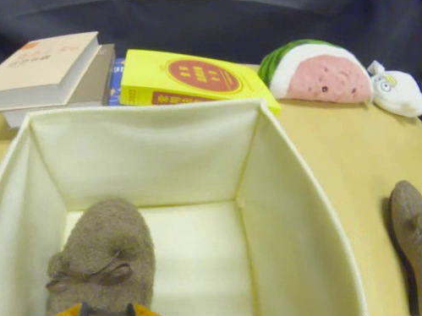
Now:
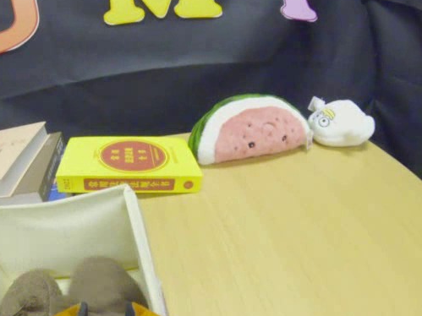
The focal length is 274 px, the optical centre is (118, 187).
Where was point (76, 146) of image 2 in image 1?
[137, 58]
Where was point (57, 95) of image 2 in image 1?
[107, 10]
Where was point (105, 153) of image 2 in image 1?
[173, 68]
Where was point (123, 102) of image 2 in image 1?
[181, 25]
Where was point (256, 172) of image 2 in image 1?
[323, 118]
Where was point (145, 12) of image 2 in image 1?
out of view
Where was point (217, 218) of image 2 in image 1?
hidden
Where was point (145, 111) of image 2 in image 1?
[204, 37]
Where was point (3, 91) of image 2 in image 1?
[46, 4]
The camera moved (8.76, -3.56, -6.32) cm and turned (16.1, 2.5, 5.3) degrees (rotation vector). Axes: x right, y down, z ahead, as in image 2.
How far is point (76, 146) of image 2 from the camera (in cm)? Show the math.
Same point in image 1: (137, 58)
Lens distortion: too large to triangulate
Estimated depth ≈ 56.4 cm
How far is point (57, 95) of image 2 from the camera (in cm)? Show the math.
Same point in image 1: (107, 10)
Lens distortion: too large to triangulate
Estimated depth ≈ 76.2 cm
